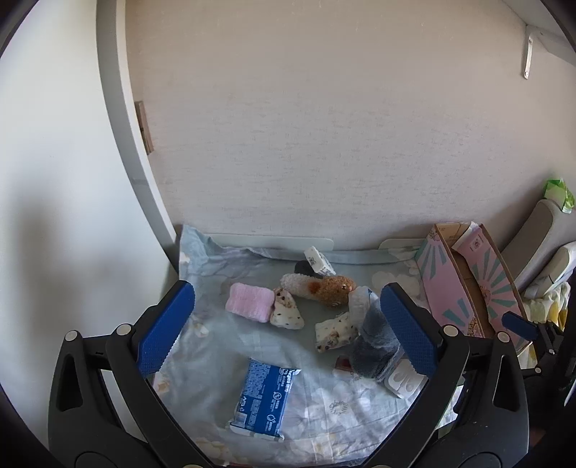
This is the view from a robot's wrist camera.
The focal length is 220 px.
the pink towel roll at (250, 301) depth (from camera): 33 cm.
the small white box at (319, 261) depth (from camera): 37 cm.
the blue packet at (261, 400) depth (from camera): 24 cm.
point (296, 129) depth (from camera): 27 cm.
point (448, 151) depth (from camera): 28 cm.
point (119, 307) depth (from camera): 22 cm.
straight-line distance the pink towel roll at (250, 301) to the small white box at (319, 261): 13 cm.
